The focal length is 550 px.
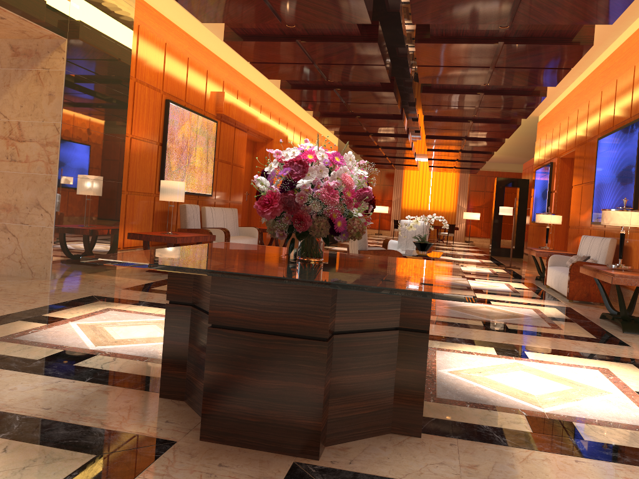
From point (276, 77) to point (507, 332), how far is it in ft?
20.3

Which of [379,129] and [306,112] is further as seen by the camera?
[306,112]

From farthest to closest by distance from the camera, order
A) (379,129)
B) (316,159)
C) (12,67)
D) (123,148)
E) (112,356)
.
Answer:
(379,129) → (123,148) → (12,67) → (112,356) → (316,159)

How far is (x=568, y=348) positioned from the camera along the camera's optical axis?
4.72 meters

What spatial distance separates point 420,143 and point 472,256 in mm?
8129

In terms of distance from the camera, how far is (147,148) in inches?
325

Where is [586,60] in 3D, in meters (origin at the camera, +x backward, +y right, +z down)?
(-10.32, 4.98, -2.92)

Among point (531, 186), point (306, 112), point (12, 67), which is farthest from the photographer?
point (531, 186)

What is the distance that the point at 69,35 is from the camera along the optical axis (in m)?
6.29

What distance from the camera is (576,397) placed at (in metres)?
3.34

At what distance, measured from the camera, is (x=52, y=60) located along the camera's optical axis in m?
6.30

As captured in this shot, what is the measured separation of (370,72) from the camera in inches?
348

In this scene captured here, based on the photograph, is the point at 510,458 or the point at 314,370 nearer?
the point at 314,370

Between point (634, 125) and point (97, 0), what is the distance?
284 inches

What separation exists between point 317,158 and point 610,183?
7.28 meters

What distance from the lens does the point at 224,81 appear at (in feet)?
35.9

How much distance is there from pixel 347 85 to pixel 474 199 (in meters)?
20.1

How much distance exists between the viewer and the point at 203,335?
8.61ft

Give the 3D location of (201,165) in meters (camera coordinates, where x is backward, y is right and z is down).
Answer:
(-10.04, -2.15, -0.94)

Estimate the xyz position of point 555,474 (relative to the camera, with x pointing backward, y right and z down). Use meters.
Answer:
(-2.28, 0.97, 1.06)

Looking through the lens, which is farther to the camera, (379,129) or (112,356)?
(379,129)

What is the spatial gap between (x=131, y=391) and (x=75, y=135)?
14.8 ft

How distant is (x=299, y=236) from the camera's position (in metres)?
2.75
